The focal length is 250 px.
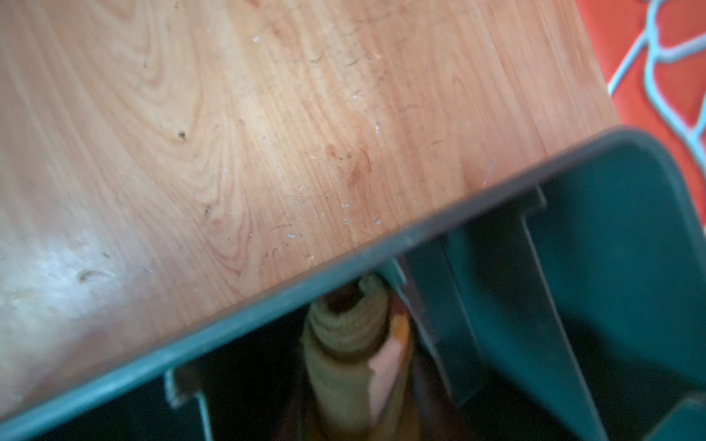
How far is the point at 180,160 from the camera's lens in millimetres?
131

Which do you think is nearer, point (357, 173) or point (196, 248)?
point (196, 248)

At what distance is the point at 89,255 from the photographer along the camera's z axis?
118 millimetres

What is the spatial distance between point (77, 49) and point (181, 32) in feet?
0.16

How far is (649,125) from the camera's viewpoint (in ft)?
0.74

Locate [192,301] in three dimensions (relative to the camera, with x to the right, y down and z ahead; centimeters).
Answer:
(-8.6, 4.3, 12.7)

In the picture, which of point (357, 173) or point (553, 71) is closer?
point (357, 173)

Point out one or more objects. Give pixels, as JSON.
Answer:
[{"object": "outer wall", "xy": [267, 301]}, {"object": "rolled olive green sock", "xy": [344, 332]}]

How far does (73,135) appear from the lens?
121mm

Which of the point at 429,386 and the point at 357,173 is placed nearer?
the point at 429,386

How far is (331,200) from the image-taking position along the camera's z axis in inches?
5.90

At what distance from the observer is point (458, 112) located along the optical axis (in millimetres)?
178

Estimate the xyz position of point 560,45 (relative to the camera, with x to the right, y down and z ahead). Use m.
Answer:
(0.173, -0.134, 0.211)

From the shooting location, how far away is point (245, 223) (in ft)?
0.45

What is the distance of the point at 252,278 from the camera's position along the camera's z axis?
0.443ft

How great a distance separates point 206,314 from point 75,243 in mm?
67

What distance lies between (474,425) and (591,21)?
0.33 metres

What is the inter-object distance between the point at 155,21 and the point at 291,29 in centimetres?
7.2
